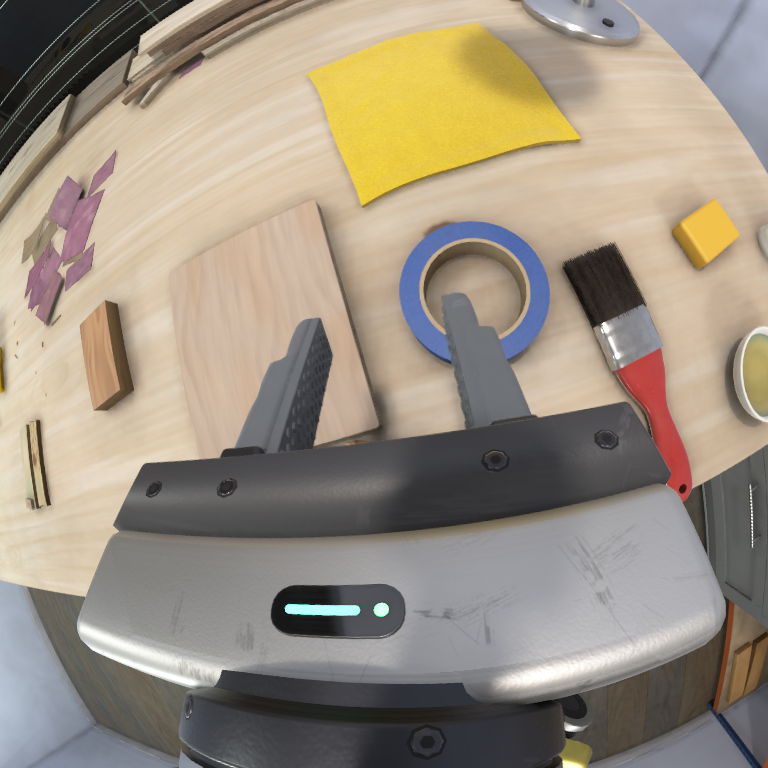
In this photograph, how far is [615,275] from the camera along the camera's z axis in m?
0.244

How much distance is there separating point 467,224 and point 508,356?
106 mm

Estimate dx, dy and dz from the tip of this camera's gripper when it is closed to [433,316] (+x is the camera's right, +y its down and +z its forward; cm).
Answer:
(3.9, -2.9, 13.6)

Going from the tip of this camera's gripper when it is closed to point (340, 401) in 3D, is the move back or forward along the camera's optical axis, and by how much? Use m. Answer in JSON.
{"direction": "forward", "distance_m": 0.131}

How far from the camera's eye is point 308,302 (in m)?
0.292

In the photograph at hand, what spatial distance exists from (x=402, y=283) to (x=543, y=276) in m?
0.106

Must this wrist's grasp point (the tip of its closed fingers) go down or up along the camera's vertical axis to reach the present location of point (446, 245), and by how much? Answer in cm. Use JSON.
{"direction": "up", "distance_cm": 8.0}

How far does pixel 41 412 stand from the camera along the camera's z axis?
390mm

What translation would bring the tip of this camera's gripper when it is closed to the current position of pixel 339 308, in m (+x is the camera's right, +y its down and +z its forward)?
(-0.035, -0.036, 0.135)

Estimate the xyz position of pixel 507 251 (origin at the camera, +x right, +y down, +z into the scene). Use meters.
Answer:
(0.092, -0.099, 0.254)

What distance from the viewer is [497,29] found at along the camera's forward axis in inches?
11.39

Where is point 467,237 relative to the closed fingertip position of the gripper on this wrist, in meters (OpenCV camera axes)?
(0.063, -0.087, 0.109)

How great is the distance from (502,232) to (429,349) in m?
0.107

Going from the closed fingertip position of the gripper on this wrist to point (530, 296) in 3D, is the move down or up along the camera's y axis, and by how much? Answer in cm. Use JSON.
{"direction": "up", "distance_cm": 4.0}

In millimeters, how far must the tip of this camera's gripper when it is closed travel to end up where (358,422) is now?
139

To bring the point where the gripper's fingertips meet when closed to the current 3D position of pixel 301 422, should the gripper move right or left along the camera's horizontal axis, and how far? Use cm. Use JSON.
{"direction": "left", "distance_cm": 2.5}

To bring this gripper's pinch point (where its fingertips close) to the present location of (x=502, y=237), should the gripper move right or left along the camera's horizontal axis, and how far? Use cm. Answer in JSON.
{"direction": "right", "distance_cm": 8.9}

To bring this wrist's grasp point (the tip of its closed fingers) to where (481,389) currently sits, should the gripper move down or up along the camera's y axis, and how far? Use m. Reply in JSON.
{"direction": "down", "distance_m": 0.025}

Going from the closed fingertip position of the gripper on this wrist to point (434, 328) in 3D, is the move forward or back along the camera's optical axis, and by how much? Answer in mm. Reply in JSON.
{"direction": "forward", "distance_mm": 110}

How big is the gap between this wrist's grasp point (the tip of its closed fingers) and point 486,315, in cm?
15.4
